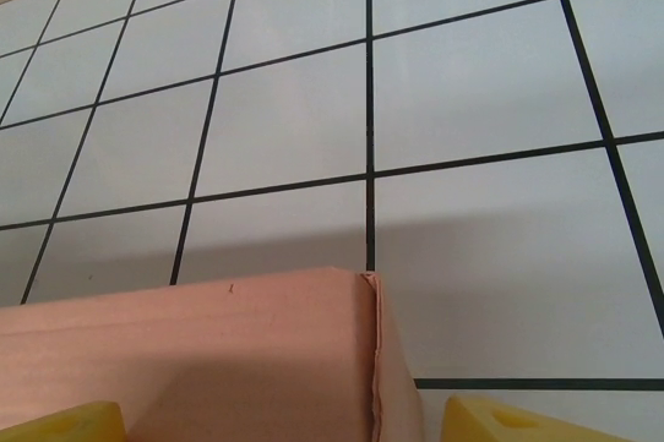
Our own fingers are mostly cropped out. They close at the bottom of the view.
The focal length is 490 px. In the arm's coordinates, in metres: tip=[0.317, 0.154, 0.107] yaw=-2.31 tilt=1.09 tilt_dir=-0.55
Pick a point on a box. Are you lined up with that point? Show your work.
Box: at (265, 393)
Going straight down, the gripper lands at: (282, 427)
Offset right in the picture ≈ -0.001 m
Offset up in the picture ≈ 0.004 m
Picture right, in the arm's axes = (cos(yaw), sin(yaw)) = (cos(-2.31), sin(-2.31)) = (-0.674, -0.739)
Picture up, in the arm's axes = (-sin(yaw), cos(yaw)) = (0.739, -0.674)
Move = offset right × picture right + offset up × picture up = -0.001 × (-0.674, -0.739) + 0.004 × (0.739, -0.674) = (0.004, -0.002) m
Goal = tip + move = (0.317, 0.154) + (0.004, -0.002) = (0.321, 0.152) m
Distance to move = √(0.004² + (-0.002)²) = 0.004 m
Lined up (within 0.02 m)? 0.004 < 0.02, so yes
